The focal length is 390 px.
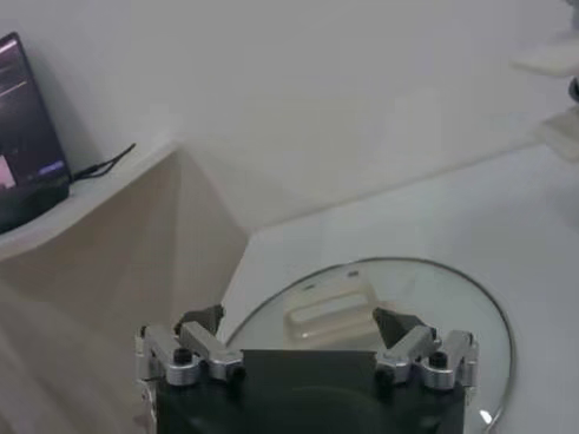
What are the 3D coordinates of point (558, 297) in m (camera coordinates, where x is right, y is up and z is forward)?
(0.226, -0.068, 0.326)

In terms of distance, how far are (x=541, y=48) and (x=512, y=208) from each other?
230mm

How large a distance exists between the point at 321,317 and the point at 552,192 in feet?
1.071

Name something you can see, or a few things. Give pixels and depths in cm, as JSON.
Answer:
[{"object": "mouse", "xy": [25, 201], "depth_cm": 44.5}]

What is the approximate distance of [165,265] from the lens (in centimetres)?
77.3

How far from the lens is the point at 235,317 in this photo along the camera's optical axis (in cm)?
47.2

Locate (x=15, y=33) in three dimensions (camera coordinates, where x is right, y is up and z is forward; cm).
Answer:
(-44.7, 29.9, 62.2)

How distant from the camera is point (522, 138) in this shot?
57.7 centimetres

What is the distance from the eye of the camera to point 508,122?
57.1 centimetres

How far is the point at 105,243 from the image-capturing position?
0.766m

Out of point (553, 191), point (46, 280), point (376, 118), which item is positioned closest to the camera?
point (553, 191)

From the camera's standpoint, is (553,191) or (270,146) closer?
(553,191)

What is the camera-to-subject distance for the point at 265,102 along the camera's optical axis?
0.614 m

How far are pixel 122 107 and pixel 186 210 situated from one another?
207 mm

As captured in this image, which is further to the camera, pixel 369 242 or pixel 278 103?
pixel 278 103

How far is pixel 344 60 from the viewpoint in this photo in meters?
0.571

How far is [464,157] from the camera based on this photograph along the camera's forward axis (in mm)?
602

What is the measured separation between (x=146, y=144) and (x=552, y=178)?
0.610 m
